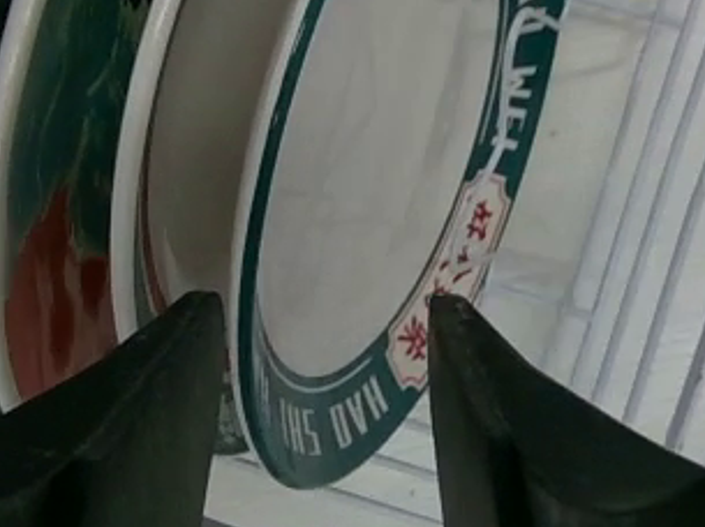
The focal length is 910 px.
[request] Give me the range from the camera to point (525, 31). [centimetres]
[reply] about 30.3 cm
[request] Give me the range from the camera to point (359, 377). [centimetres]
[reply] about 27.9 cm
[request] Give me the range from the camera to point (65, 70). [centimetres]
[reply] about 16.7 cm
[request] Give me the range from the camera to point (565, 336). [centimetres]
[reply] about 35.9 cm
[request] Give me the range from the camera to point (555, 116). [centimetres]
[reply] about 34.3 cm
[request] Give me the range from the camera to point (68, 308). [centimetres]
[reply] about 18.6 cm
